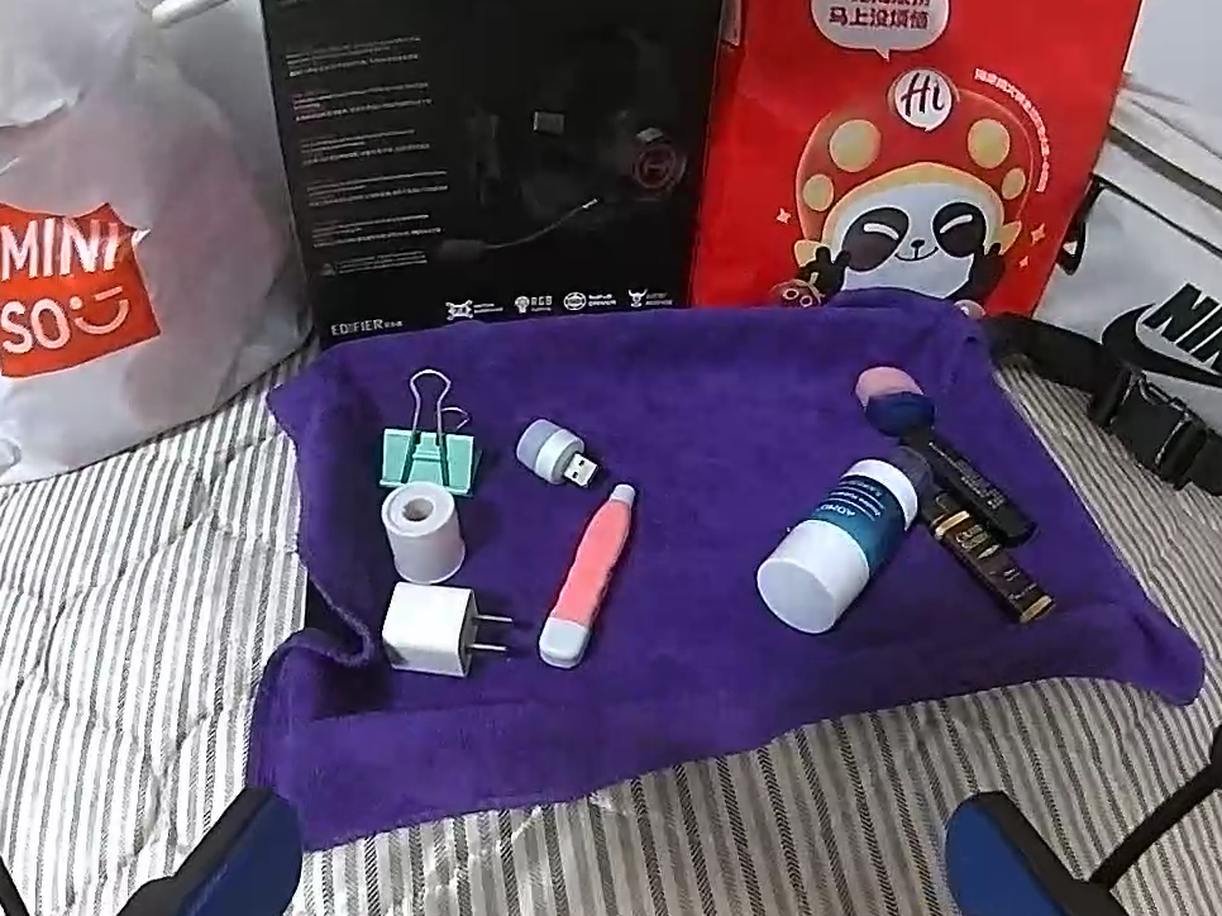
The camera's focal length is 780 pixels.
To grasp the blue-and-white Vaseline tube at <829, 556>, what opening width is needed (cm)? 3.5 cm or so.
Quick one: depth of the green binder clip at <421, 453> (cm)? The depth is 32.9 cm.
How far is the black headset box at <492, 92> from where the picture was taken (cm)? The depth is 30.4 cm.
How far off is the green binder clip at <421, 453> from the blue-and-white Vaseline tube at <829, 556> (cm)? My estimate is 17.7 cm.
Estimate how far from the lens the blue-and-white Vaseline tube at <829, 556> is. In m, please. 0.282 m, roughly.
